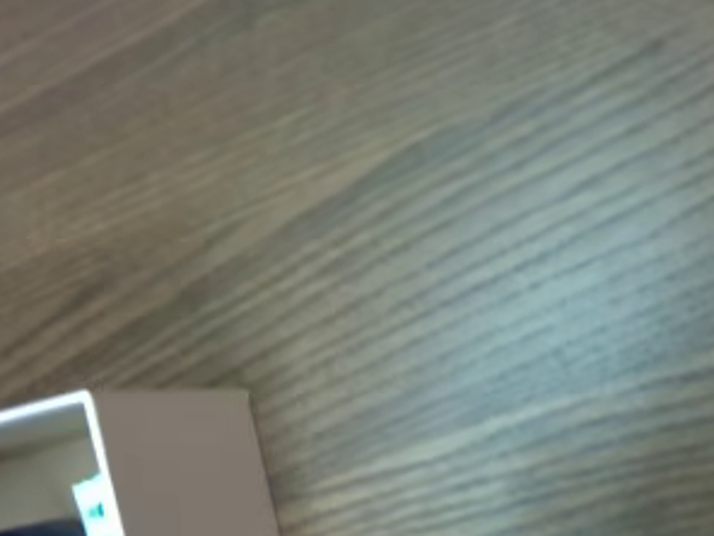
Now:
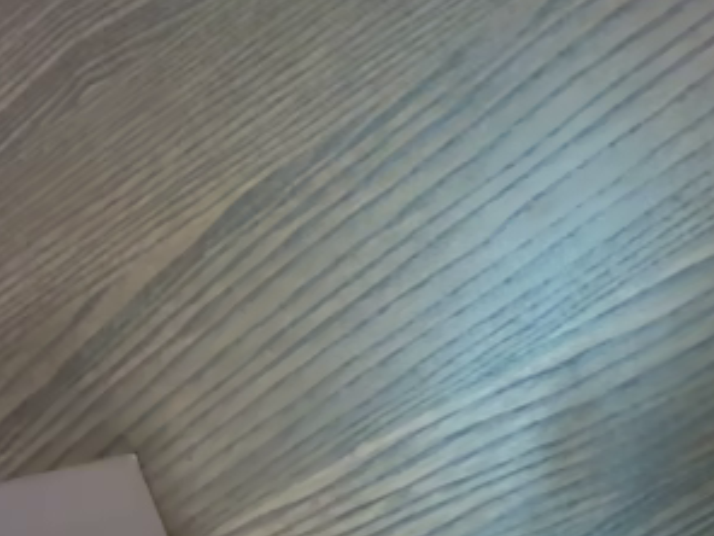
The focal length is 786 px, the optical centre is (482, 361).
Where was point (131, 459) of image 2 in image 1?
[243, 395]
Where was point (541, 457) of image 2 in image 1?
[674, 460]
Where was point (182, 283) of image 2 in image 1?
[328, 225]
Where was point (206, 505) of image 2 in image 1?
[313, 455]
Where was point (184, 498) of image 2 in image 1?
[291, 444]
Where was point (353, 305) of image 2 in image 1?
[505, 275]
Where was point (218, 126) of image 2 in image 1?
[394, 74]
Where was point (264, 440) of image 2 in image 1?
[386, 398]
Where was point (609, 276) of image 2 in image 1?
out of view
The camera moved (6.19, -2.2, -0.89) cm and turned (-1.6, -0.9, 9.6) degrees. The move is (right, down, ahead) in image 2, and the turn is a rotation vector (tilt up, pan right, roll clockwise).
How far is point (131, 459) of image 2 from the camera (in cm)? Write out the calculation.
In image 1: (243, 395)
Lens distortion: small
Without the rotation = (243, 395) rotated by (1.6, 0.9, -9.6) degrees = (264, 411)
Disparity in x = 264 - 131 = 133 px
Pixels from centre = 264 - 482 = -218 px
Depth = (focal length * move right - pixels from centre * move ahead) / disparity = (786 * 6.19 - (-218) * (-0.89)) / 133 = (4865.34 - 194.02) / 133 = 4671.32 / 133 = 35.1 cm
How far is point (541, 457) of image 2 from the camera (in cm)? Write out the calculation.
In image 1: (674, 460)
Lens distortion: small
Without the rotation = (674, 460) rotated by (1.6, 0.9, -9.6) degrees = (699, 404)
Disparity in x = 699 - 541 = 158 px
Pixels from centre = 699 - 482 = 217 px
Depth = (focal length * move right - pixels from centre * move ahead) / disparity = (786 * 6.19 - 217 * (-0.89)) / 158 = (4865.34 - (-193.13)) / 158 = 5058.47 / 158 = 32.0 cm
